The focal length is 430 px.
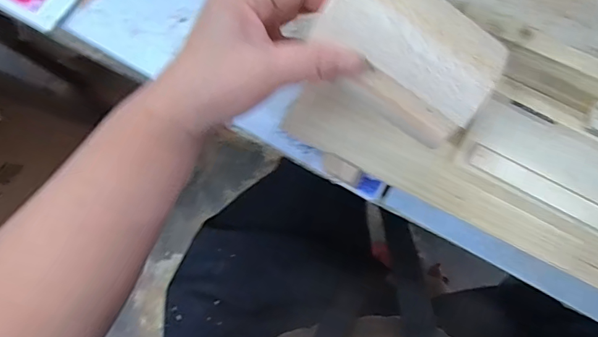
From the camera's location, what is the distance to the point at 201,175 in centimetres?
110.9

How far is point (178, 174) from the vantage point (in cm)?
26.2

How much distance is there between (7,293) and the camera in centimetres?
24.2

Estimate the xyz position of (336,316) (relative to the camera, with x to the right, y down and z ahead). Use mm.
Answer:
(32, 118, 344)

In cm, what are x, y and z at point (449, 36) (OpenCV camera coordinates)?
(8.2, -7.2, 22.2)

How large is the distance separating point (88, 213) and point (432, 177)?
21.2 cm

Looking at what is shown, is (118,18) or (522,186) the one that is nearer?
(522,186)

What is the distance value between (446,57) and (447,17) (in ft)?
0.079

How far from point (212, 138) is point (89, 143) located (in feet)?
2.781

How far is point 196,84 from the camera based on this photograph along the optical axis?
235 mm

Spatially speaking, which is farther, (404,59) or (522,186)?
(522,186)

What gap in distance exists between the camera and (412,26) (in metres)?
0.219

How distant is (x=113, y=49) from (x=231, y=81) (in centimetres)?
22.8

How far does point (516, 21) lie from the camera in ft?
1.017

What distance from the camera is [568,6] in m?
0.305

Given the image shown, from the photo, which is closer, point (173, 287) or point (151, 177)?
point (151, 177)

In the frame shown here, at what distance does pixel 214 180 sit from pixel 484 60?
3.117 ft

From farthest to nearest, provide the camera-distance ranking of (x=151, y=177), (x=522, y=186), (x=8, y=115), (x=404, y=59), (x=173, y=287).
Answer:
(x=8, y=115), (x=173, y=287), (x=522, y=186), (x=151, y=177), (x=404, y=59)

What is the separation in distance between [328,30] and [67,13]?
0.295 meters

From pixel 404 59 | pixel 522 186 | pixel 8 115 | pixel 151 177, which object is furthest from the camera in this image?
pixel 8 115

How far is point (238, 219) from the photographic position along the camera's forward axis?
0.513m

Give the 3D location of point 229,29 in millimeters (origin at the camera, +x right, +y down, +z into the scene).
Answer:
(-33, -71, 230)

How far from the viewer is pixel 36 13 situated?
0.417 m
